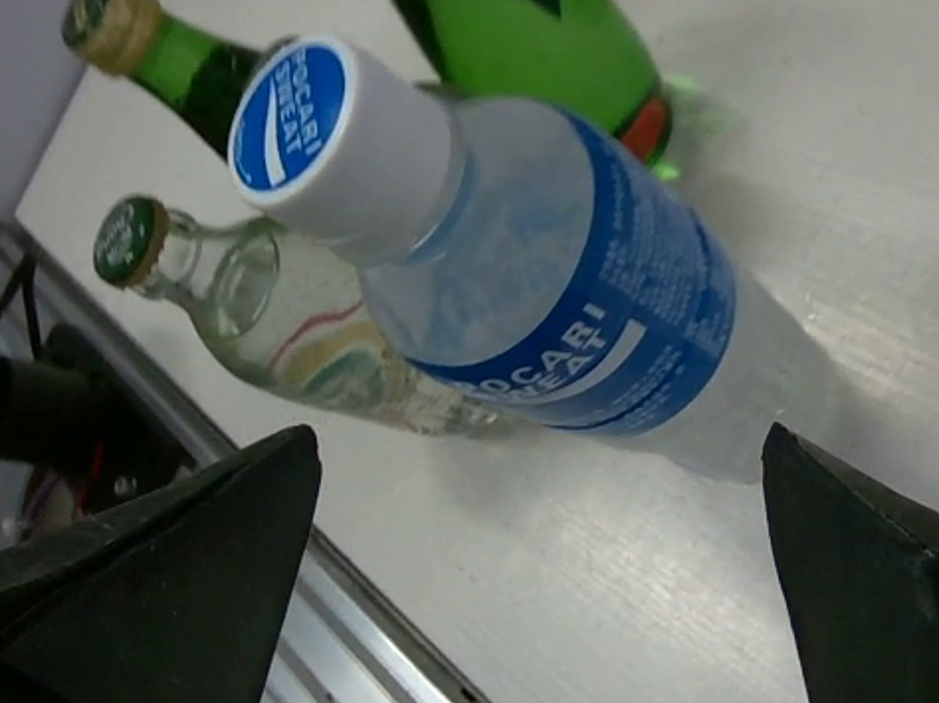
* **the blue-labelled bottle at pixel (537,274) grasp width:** 5.5 cm.
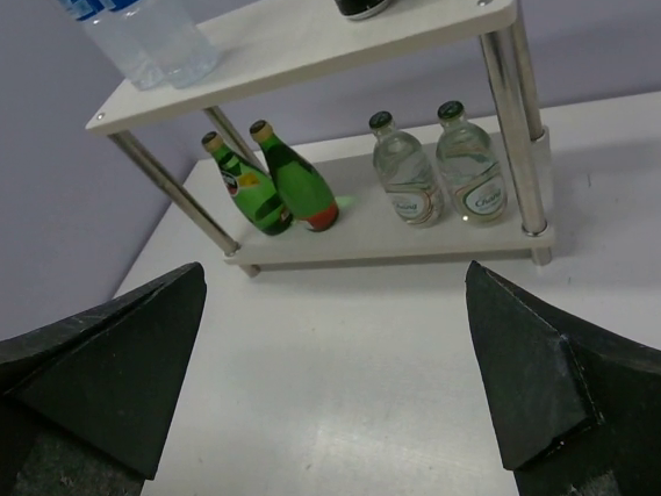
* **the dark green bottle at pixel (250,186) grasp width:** 5.6 cm.
